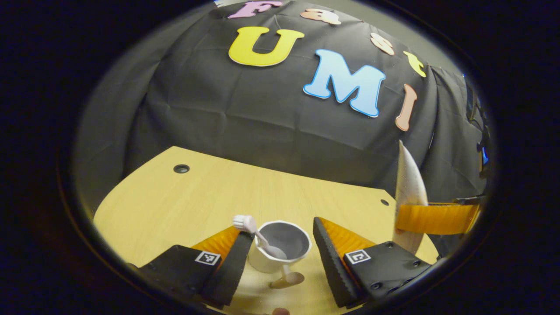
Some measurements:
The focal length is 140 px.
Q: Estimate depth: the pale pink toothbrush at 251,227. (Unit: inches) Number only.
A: 4.7
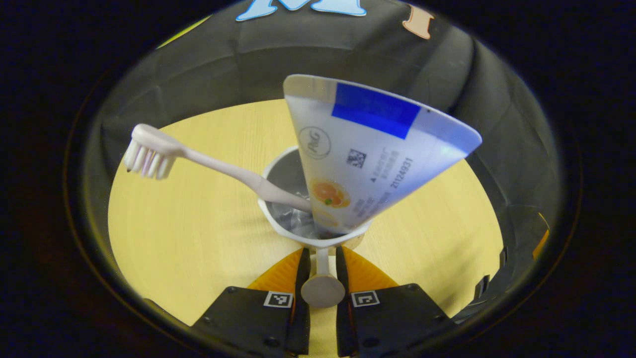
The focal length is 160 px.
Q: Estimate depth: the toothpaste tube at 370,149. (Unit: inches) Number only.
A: 1.9
